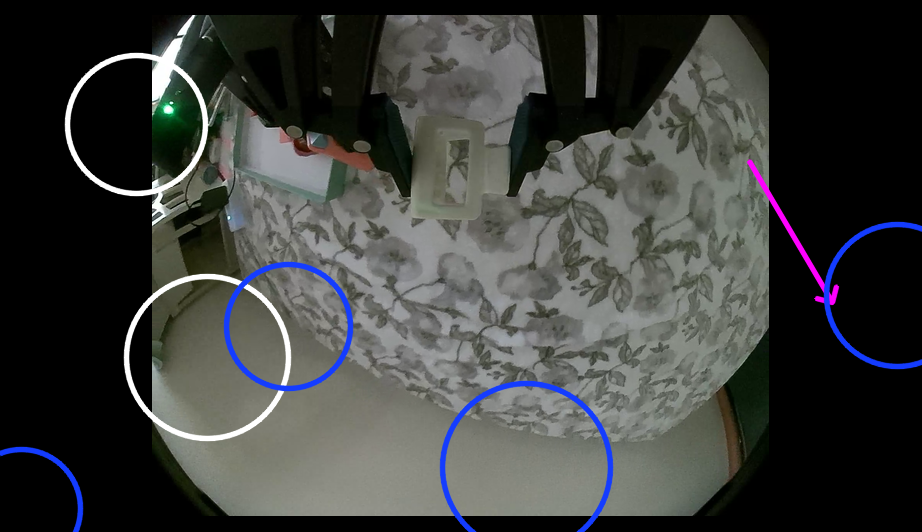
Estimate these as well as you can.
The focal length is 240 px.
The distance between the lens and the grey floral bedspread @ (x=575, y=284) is 0.234 m.
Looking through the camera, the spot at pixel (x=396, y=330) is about 0.330 m away.
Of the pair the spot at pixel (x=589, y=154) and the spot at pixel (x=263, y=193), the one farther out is the spot at pixel (x=263, y=193).
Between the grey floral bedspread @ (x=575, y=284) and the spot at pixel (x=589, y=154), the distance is 0.135 m.
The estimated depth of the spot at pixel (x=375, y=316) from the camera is 0.330 m.
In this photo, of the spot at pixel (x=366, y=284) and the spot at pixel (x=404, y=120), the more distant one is the spot at pixel (x=366, y=284).
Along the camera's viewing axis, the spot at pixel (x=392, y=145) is 0.079 m out.
